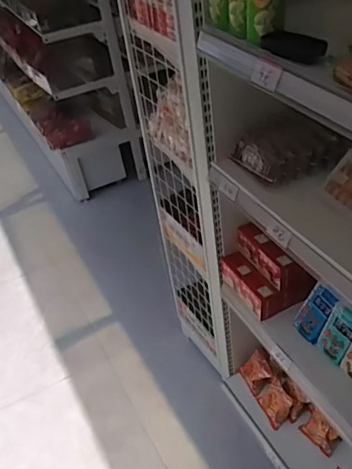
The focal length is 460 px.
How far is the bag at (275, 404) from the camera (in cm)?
164.8
